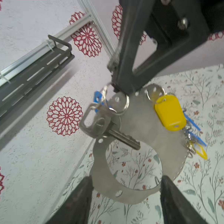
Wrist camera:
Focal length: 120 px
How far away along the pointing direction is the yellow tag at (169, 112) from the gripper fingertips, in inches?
The yellow tag at (169, 112) is 1.5 inches ahead.
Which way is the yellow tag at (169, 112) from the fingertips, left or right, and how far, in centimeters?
Something like 4.0 centimeters to the right.
